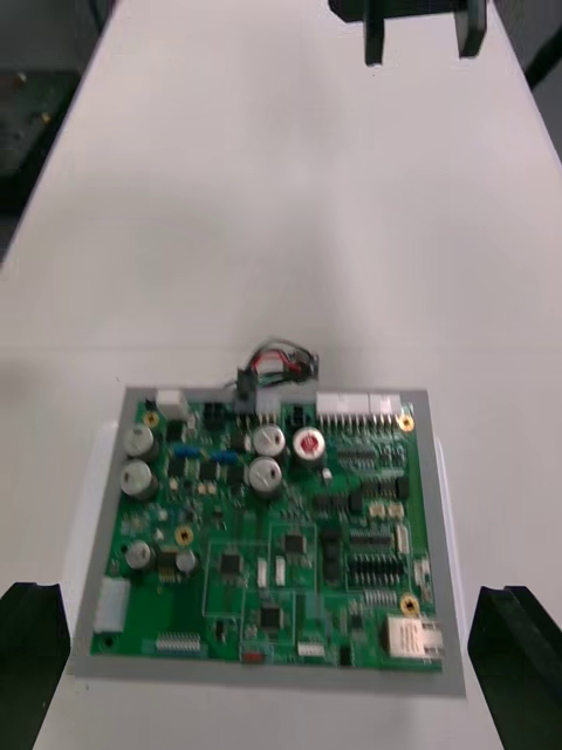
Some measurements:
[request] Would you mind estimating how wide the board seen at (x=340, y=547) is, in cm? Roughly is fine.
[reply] 17
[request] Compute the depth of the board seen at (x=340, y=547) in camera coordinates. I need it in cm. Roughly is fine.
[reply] 25
